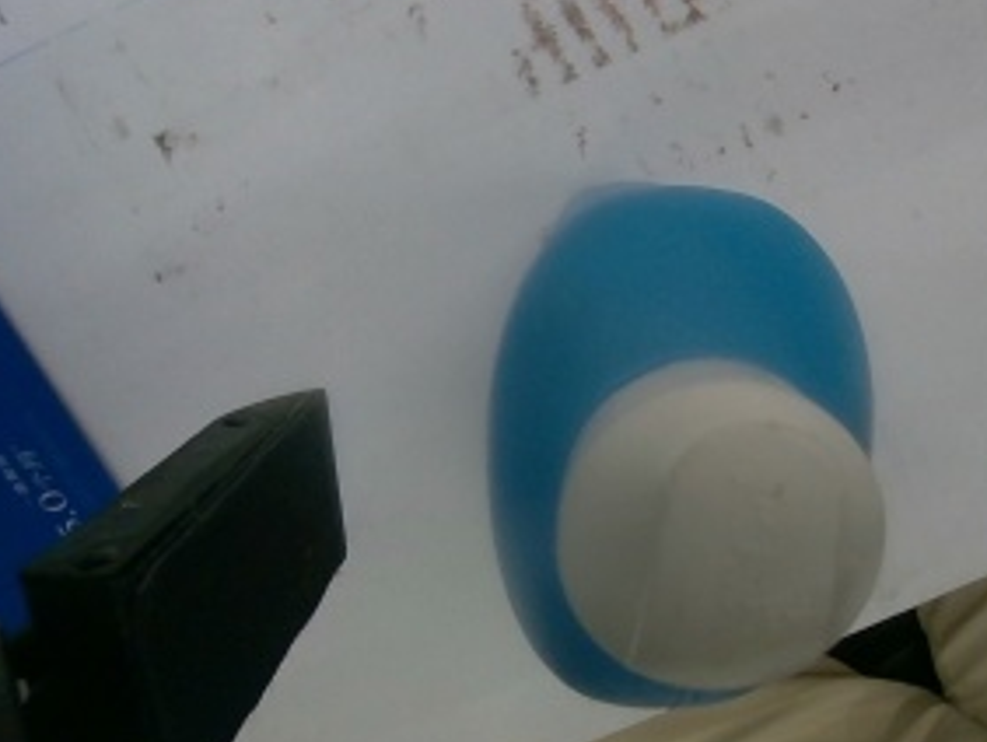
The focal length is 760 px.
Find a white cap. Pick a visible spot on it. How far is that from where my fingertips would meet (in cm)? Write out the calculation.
Where the fingertips would meet: at (670, 423), depth ≈ 11.4 cm
White cap: at (722, 509), depth ≈ 6.5 cm
Ahead = object depth - fingertip depth = 6.5 - 11.4 = -4.9 cm
Right of the fingertips ≈ 0.0 cm
Down from the fingertips ≈ 0.4 cm
Straight-line distance = √(ahead² + right² + down²) = √((-4.9)² + 0.0² + 0.4²) = 4.9 cm
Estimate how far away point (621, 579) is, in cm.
7.0
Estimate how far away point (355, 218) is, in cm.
24.6
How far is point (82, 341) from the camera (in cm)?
24.7
